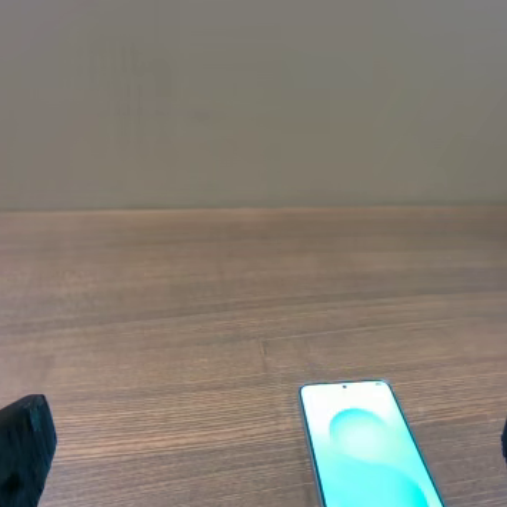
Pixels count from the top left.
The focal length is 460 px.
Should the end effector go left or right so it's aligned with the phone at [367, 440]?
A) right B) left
A)
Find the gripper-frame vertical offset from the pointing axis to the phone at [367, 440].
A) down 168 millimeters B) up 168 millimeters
A)
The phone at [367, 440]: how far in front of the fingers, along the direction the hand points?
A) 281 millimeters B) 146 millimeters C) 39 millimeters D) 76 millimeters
B)
